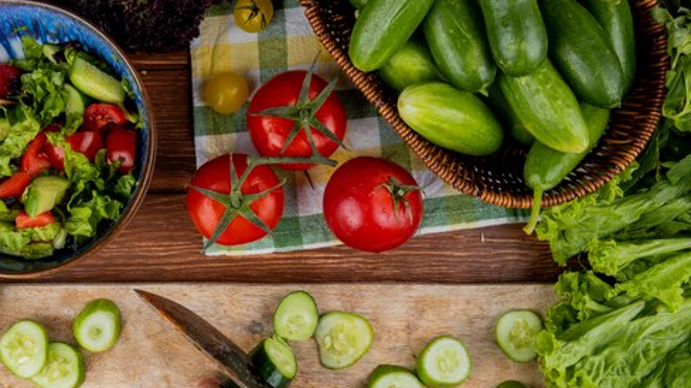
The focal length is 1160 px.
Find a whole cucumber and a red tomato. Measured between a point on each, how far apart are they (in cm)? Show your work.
Whole cucumber: at (582, 51), depth ~ 66.3 cm
Red tomato: at (373, 204), depth ~ 72.1 cm
Difference in the image plane ~ 14.1 cm
Depth difference = 72.1 - 66.3 = 5.8 cm
Total distance = sqrt(difference in the image plane**2 + depth difference**2) = sqrt(14.1**2 + 5.8**2) = 15.2 cm
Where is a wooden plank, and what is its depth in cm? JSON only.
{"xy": [247, 319], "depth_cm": 79.1}
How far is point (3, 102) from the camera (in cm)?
72.6
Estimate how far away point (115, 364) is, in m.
0.79
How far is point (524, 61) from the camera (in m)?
0.65
